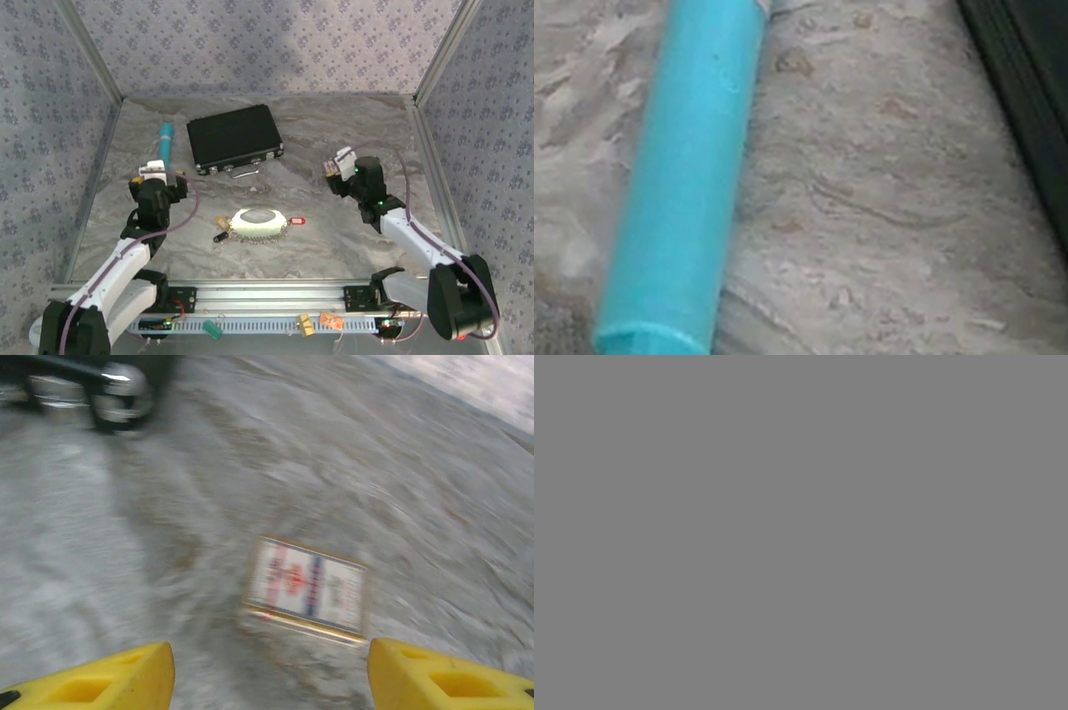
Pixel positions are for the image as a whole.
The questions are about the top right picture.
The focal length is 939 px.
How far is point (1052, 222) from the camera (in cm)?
26.7
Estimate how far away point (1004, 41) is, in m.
0.287
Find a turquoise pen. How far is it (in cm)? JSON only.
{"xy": [682, 172], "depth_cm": 27.3}
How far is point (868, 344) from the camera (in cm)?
26.4
